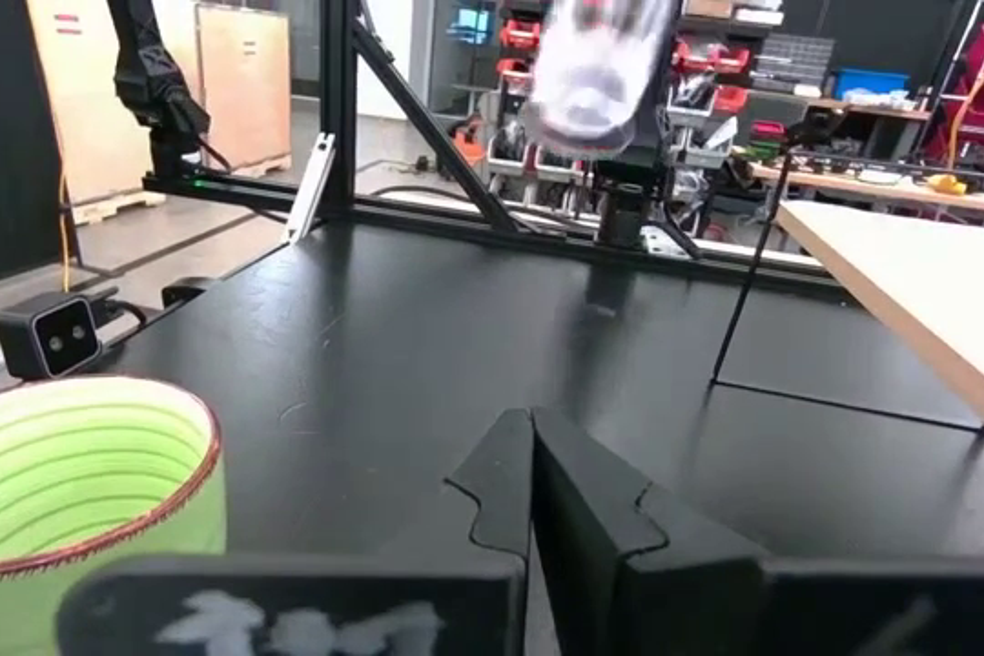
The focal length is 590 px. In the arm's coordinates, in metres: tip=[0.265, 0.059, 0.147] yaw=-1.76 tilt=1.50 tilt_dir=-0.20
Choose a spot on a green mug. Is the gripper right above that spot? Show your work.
Green mug: pixel (57, 478)
Where the gripper would land: below the picture
Error right in the picture ≈ -0.144 m
Error up in the picture ≈ 0.069 m
Picture right, in the arm's axes = (cos(yaw), sin(yaw)) = (cos(-1.76), sin(-1.76)) = (-0.188, -0.982)
Picture up, in the arm's axes = (-sin(yaw), cos(yaw)) = (0.982, -0.188)
Move = error right · picture right + error up · picture up = -0.144 · (-0.188, -0.982) + 0.069 · (0.982, -0.188) = (0.095, 0.128) m
Target = tip + move = (0.265, 0.059) + (0.095, 0.128) = (0.360, 0.187) m
Length of the move = √(0.095² + 0.128²) = 0.159 m
Lined up (within 0.02 m)? 0.159 ≥ 0.02, so no
